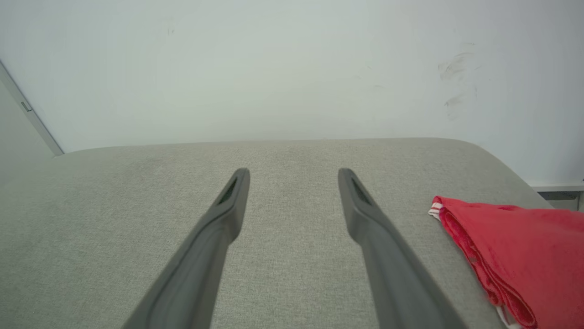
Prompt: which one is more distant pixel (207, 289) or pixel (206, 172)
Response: Pixel (206, 172)

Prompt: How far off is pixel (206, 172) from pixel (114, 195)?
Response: 6.3 inches

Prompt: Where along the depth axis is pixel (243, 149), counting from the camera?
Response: 19.4 inches

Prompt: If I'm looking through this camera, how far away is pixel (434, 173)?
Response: 14.4 inches

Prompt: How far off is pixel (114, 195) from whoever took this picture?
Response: 15.0 inches

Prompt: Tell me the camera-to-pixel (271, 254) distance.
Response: 10.3 inches

